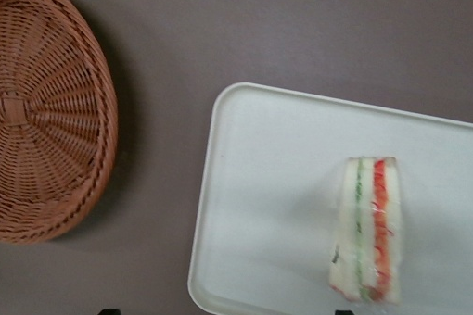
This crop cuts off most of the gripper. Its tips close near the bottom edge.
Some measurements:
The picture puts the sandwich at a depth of 341 millimetres.
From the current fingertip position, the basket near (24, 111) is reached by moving 255 millimetres left, 110 millimetres up and 271 millimetres forward.
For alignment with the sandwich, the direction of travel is right.
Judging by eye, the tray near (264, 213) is 399 millimetres from the camera.
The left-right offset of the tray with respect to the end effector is 21 millimetres right.
